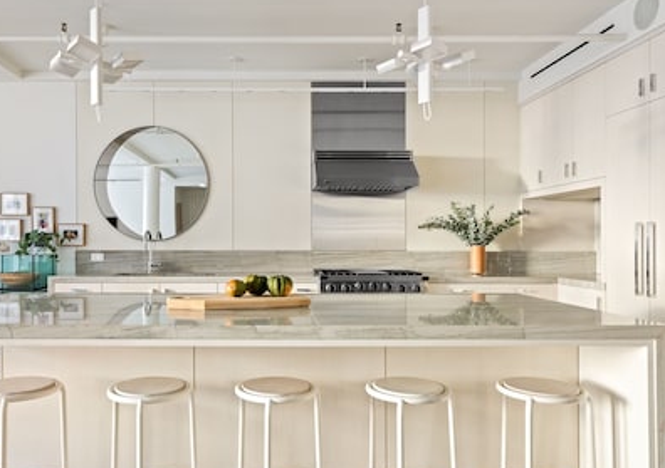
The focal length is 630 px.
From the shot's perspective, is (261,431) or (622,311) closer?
(261,431)

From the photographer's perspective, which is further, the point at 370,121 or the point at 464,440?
the point at 370,121

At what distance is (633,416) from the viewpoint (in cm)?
222

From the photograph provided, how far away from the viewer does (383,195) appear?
561 centimetres

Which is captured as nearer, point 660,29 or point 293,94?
point 660,29

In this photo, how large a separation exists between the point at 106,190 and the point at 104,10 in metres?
1.86

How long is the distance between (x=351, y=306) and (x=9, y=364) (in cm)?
145

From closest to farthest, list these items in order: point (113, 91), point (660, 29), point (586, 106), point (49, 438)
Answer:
1. point (49, 438)
2. point (660, 29)
3. point (586, 106)
4. point (113, 91)

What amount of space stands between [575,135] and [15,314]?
3.98m

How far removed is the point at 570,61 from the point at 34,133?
4448 mm

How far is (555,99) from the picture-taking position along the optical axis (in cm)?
510

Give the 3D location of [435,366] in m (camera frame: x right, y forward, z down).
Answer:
(0.42, 2.56, 0.55)

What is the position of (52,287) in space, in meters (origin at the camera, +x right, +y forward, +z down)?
(-2.25, 4.96, 0.43)

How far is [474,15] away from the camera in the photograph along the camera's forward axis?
429 centimetres

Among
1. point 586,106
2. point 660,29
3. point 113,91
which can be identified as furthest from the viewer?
point 113,91

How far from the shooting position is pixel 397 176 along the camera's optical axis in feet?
17.3

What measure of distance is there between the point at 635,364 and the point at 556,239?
11.3 ft

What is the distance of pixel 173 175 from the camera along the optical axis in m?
5.55

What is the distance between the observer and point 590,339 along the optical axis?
6.97 feet

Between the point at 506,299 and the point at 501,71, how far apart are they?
10.7ft

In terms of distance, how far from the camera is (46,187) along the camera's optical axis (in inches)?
217

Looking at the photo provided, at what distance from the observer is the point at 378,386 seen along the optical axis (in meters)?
2.23

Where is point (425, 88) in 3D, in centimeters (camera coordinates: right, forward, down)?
(40, 275, -62)
